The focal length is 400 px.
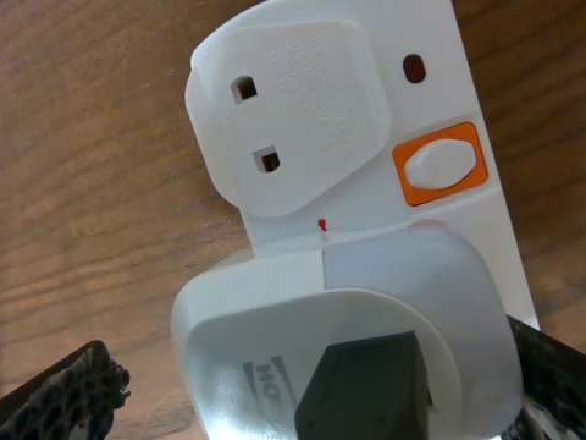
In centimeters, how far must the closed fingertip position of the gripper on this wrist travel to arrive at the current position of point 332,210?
3.9

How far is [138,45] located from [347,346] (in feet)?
0.395

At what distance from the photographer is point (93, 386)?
79 millimetres

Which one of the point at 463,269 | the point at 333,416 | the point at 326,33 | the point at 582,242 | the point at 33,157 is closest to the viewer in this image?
the point at 333,416

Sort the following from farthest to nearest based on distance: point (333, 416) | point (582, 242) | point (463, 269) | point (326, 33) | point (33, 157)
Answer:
point (33, 157) → point (582, 242) → point (326, 33) → point (463, 269) → point (333, 416)

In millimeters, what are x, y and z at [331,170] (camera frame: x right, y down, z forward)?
(9, -12, 97)

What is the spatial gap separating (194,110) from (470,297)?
0.077 metres

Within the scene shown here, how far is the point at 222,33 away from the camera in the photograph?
0.098 meters

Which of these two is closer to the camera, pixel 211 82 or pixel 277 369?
pixel 277 369

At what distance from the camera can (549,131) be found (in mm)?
111

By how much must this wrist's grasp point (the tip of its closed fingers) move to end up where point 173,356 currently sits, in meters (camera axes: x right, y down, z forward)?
(-0.043, 0.019, 0.058)

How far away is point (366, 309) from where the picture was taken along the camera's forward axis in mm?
70

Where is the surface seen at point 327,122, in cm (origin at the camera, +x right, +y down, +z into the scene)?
(0.8, -2.3, 9.5)

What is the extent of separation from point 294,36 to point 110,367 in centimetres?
8.7

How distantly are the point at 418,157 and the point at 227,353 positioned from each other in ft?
0.203

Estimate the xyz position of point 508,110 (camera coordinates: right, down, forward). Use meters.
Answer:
(0.060, -0.031, 0.112)

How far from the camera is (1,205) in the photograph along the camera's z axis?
15.8cm

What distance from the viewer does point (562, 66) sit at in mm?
107

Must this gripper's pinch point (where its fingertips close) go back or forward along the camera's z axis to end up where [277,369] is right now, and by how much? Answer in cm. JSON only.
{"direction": "back", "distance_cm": 1.8}

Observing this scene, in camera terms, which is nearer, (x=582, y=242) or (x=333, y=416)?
(x=333, y=416)

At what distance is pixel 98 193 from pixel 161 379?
77mm

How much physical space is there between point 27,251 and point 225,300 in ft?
0.411

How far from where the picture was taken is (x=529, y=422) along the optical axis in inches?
2.92

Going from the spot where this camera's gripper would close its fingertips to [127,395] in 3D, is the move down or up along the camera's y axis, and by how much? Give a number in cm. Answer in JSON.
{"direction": "down", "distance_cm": 3.7}

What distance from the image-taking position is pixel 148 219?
0.144 m

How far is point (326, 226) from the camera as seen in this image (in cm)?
10.2

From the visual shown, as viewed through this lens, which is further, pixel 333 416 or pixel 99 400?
pixel 99 400
